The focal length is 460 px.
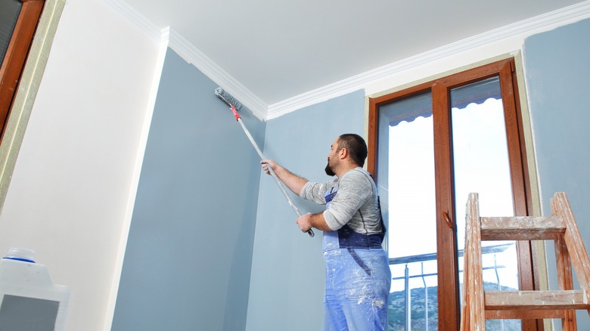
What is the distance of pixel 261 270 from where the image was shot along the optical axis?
298 cm

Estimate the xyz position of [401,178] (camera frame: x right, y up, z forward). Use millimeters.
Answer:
(616, -77, 2670)

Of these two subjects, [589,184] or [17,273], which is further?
[589,184]

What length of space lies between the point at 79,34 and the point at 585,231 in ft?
8.45

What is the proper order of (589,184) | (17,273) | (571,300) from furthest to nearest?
(589,184) > (571,300) > (17,273)

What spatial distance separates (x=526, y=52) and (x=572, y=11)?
0.29 metres

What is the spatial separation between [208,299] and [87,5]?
1740 millimetres

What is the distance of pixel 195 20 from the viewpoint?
2678 mm

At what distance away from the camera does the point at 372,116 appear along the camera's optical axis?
9.41 feet

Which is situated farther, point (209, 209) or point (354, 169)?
point (209, 209)

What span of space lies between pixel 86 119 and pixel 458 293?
2032 millimetres

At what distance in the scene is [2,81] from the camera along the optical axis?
81.4 inches

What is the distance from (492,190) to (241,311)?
163 cm

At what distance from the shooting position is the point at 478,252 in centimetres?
135

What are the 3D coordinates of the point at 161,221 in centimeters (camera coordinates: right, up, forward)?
(-72, -30, 250)

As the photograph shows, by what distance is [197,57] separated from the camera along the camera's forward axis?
2.93 meters

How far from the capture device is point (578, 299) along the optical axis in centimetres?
124

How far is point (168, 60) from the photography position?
2.75 m

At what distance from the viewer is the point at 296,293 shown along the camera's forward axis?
275 centimetres

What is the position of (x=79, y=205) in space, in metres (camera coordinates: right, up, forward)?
(-1.03, -0.19, 2.20)

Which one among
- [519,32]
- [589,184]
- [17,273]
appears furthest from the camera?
[519,32]

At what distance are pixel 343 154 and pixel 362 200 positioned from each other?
412 millimetres
